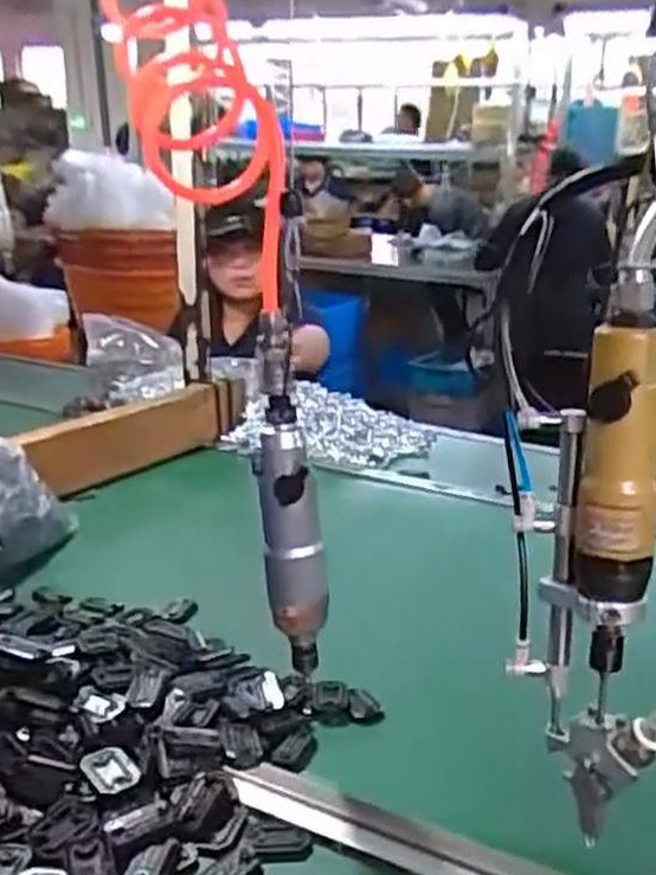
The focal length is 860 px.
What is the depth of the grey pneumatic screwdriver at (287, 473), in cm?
56.5
